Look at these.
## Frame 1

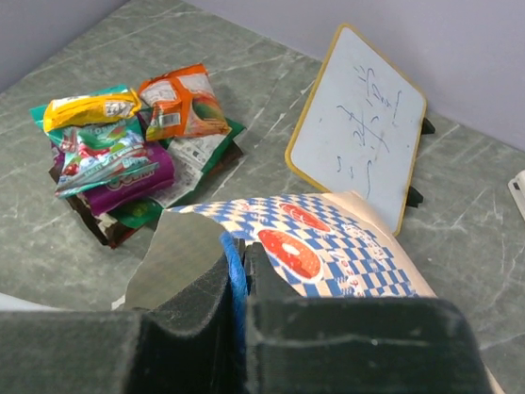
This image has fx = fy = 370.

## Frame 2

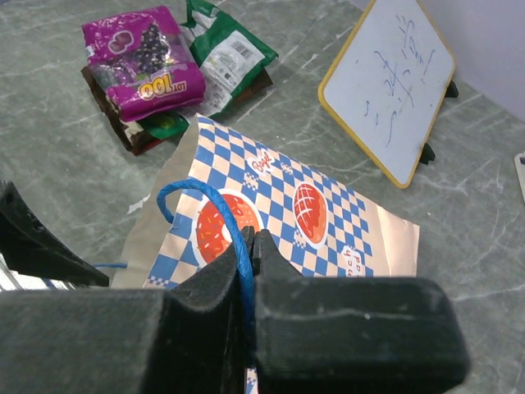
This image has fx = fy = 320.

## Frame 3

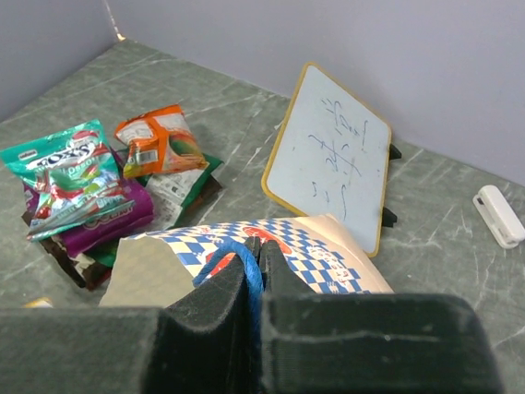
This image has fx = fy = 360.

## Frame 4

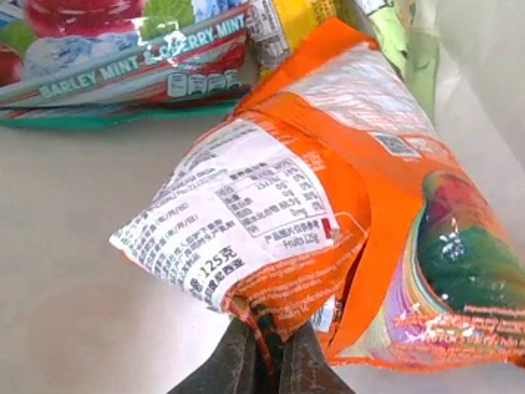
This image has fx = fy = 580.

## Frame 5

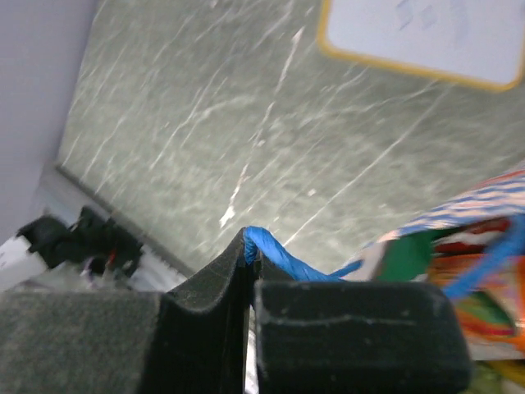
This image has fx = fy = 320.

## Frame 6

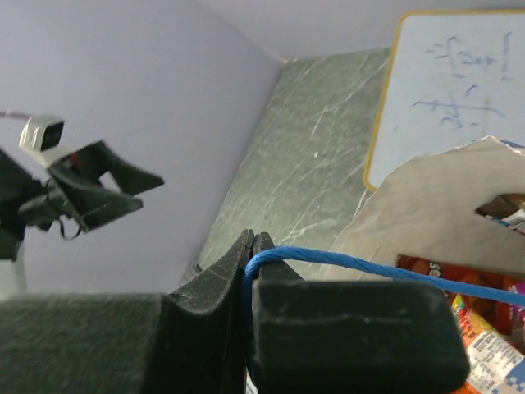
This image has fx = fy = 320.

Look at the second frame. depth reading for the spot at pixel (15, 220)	8.8 inches
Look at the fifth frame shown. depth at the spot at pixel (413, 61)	12.2 inches
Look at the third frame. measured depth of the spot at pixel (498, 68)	20.9 inches
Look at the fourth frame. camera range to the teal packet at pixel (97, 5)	8.9 inches
